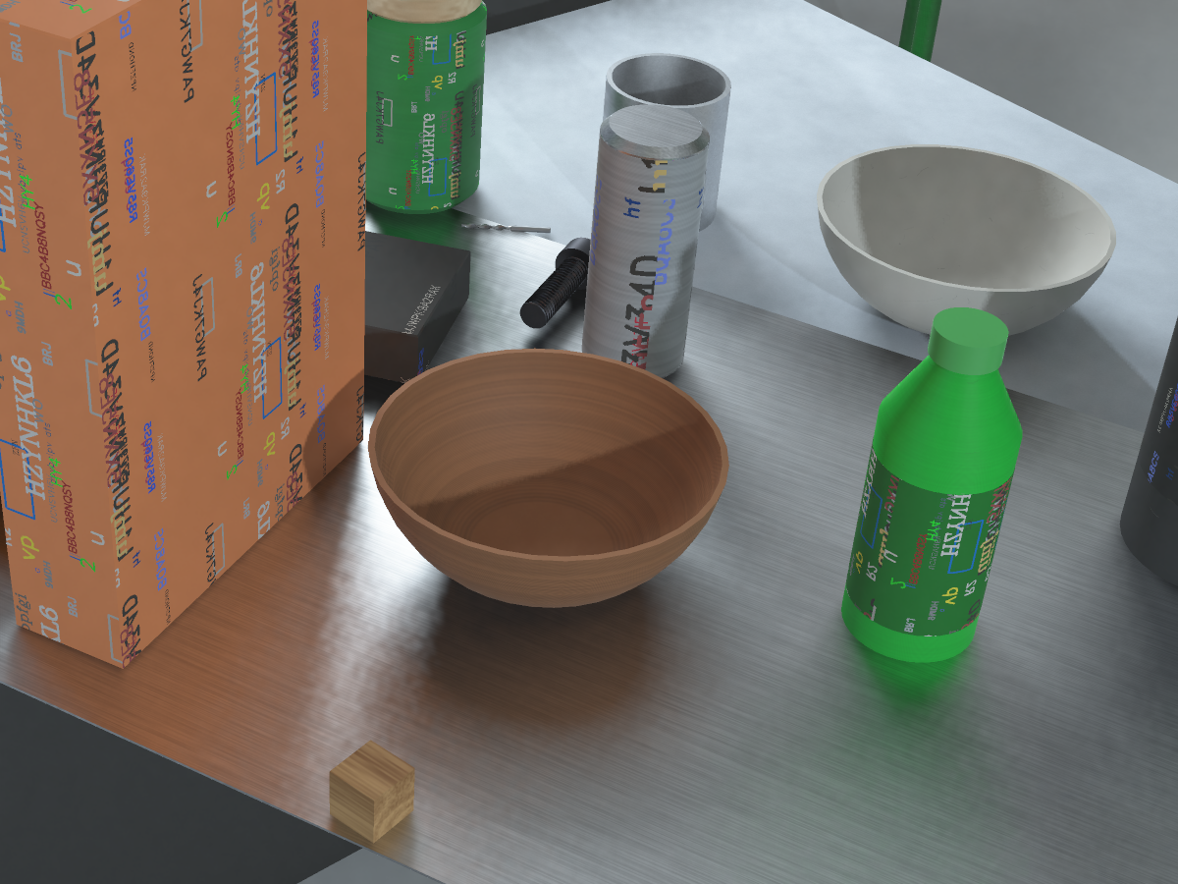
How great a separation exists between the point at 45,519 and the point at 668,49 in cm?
69.1

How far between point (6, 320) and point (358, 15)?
19.8 cm

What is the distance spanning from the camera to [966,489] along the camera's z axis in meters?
0.81

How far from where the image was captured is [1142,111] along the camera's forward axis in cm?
324.1

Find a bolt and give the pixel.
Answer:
(559, 284)

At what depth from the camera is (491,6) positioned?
1432mm

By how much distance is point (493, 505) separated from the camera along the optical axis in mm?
922

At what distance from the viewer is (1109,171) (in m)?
1.26

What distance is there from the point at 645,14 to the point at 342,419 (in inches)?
22.50

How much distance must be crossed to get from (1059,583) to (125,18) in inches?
19.08

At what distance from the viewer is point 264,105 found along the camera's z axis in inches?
30.91

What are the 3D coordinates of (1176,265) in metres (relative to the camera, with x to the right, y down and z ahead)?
(0.341, -0.102, 1.165)

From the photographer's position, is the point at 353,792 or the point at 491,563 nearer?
the point at 353,792

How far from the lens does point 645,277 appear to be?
981mm

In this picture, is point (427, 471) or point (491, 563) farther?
point (427, 471)

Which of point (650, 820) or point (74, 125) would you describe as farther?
point (650, 820)

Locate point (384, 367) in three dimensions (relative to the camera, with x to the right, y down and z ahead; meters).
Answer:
(-0.102, -0.037, 1.003)

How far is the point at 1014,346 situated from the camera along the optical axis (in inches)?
42.52
